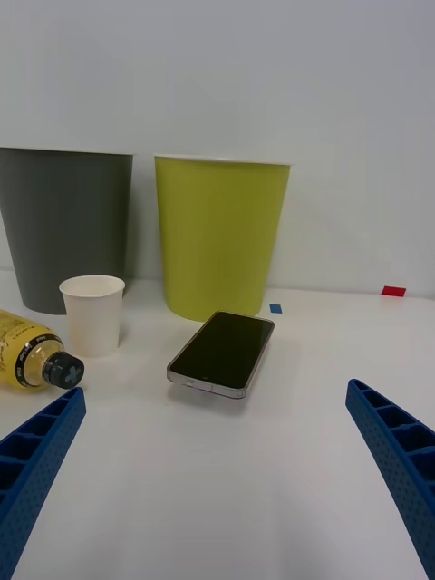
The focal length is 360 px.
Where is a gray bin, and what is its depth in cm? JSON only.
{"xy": [63, 227], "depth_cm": 46.4}
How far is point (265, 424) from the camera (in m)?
0.333
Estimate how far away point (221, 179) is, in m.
0.437
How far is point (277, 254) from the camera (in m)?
0.665
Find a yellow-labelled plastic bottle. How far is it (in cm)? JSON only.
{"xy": [24, 358], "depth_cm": 32.7}
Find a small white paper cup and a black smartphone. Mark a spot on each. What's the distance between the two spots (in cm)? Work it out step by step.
Small white paper cup: pixel (93, 314), depth: about 39.2 cm
Black smartphone: pixel (223, 352), depth: about 37.4 cm
Difference in the image plane: about 14.8 cm
Depth difference = 39.2 - 37.4 = 1.8 cm
Distance = sqrt(difference in the image plane^2 + depth difference^2) = sqrt(14.8^2 + 1.8^2) = 14.9 cm
